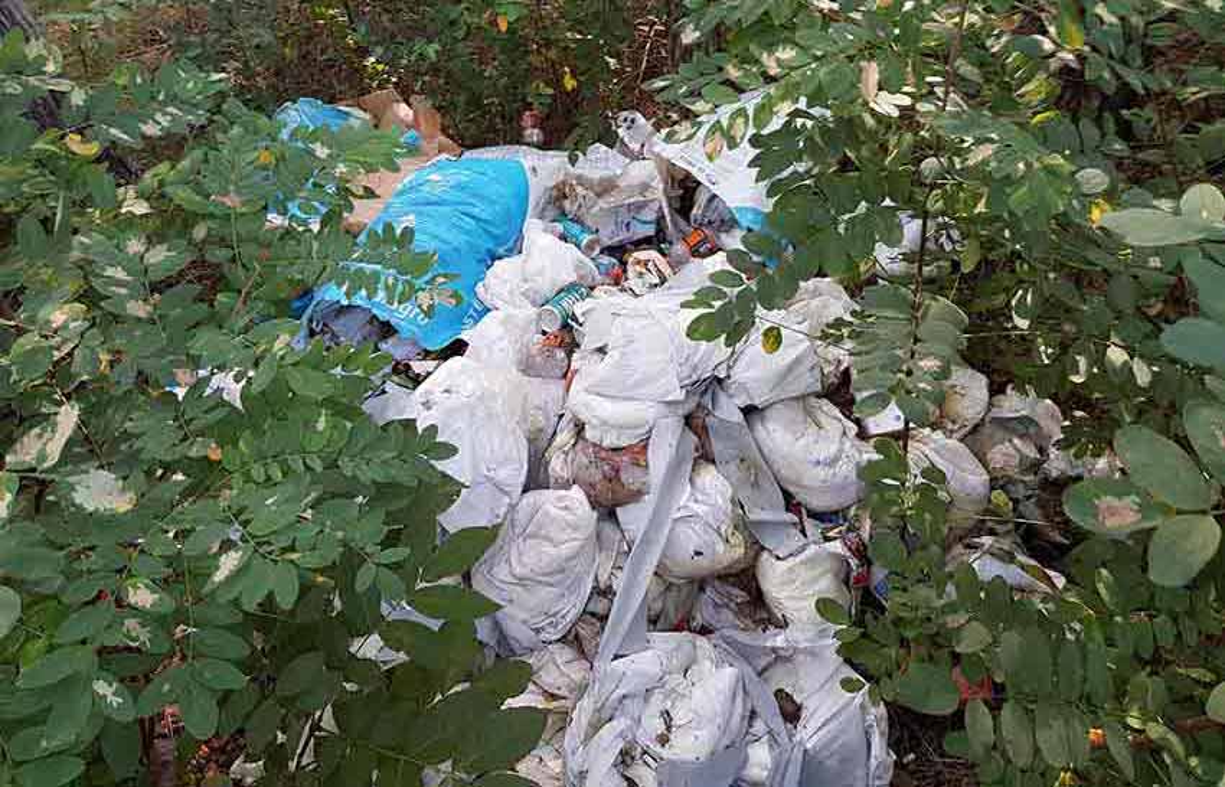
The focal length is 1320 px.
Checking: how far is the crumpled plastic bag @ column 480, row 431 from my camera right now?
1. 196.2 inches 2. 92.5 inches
2
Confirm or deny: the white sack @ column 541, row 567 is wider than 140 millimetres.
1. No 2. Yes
2
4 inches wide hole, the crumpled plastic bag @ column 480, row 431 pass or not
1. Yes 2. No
2
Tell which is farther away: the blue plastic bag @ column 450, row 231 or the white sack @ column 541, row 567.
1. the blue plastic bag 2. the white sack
1
